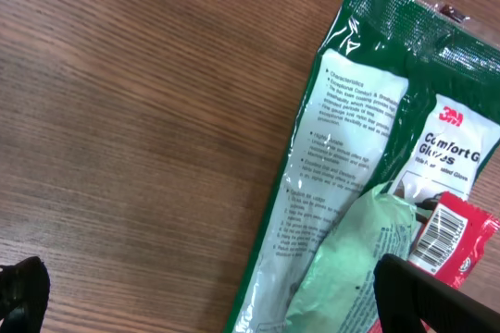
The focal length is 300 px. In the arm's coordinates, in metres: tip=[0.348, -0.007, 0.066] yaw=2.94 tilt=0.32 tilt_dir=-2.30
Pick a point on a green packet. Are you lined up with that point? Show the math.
Green packet: pixel (404, 117)
Spot straight below the gripper: (193, 201)
Offset right in the picture: about 0.118 m
Offset up in the picture: about 0.049 m
Picture right, in the arm's axes = (cos(yaw), sin(yaw)) = (cos(2.94), sin(2.94)) = (-0.980, 0.200)
Picture up, in the arm's axes = (-sin(yaw), cos(yaw)) = (-0.200, -0.980)
Move = offset right * picture right + offset up * picture up = 0.118 * (-0.980, 0.200) + 0.049 * (-0.200, -0.980) = (-0.125, -0.024) m
Target = tip + move = (0.348, -0.007) + (-0.125, -0.024) = (0.223, -0.031) m
Length of the move = sqrt((-0.125)^2 + (-0.024)^2) = 0.127 m
Lined up (within 0.02 m)? 0.127 >= 0.02, so no
